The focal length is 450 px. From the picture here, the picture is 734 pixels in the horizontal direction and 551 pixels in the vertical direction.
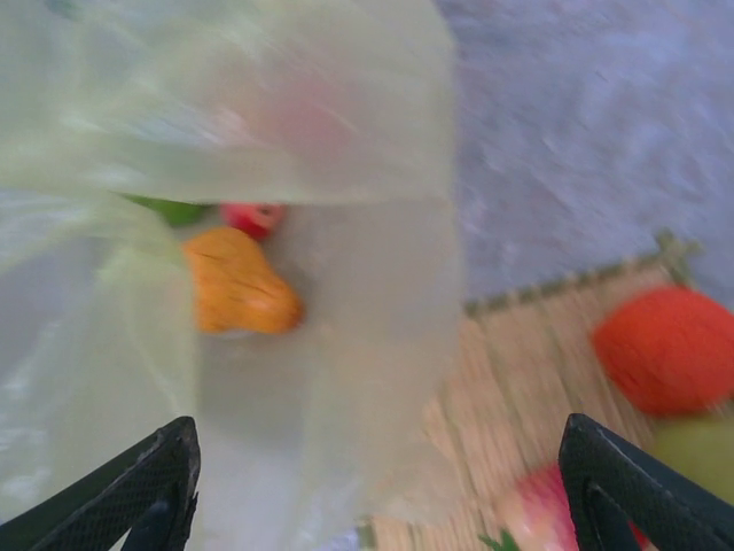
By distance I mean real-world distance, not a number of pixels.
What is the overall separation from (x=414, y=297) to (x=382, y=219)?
6.4 cm

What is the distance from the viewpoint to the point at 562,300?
0.858ft

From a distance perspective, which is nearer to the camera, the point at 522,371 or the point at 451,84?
the point at 522,371

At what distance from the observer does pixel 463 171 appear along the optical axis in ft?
1.048

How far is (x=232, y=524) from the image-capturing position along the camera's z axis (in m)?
0.263

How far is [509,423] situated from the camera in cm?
24.7

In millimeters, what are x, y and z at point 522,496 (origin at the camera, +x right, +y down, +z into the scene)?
(67, 98, 197)

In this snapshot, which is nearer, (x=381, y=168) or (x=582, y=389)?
(x=582, y=389)

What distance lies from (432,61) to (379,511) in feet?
1.078

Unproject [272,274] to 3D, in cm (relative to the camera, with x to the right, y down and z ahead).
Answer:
(-6.3, -0.1, 28.6)

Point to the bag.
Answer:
[229, 103]

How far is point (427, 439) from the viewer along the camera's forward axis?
9.89 inches

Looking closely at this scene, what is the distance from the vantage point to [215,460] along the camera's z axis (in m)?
0.279

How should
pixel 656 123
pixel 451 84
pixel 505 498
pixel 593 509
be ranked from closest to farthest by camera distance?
pixel 593 509, pixel 505 498, pixel 656 123, pixel 451 84

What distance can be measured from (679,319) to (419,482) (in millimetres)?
152

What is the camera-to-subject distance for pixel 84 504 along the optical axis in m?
0.061

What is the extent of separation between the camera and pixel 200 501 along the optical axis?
0.892ft
